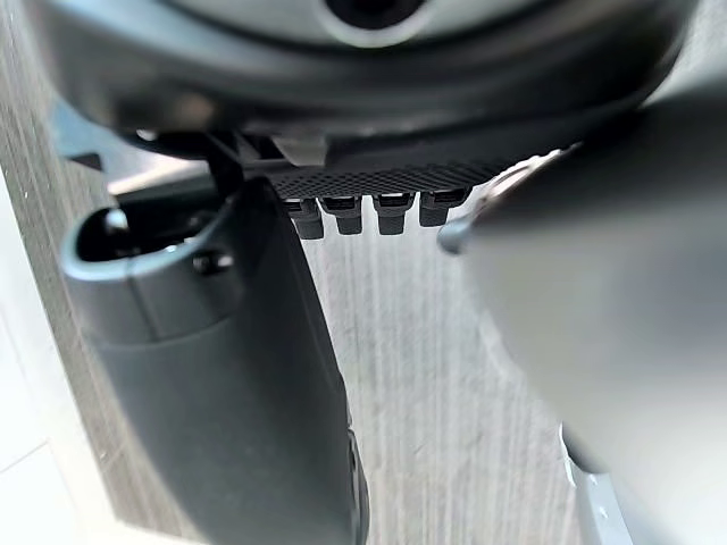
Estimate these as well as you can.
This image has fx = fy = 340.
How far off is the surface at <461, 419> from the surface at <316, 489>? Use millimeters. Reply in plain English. The 3D distance between the surface at <316, 489> and the surface at <461, 419> comes to 646 mm.
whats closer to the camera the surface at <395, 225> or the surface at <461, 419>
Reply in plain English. Looking at the surface at <395, 225> and the surface at <461, 419>, the camera sits closer to the surface at <395, 225>.
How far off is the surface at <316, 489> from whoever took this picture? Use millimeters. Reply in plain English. Seen from the camera, the surface at <316, 489> lies at a depth of 66 mm.
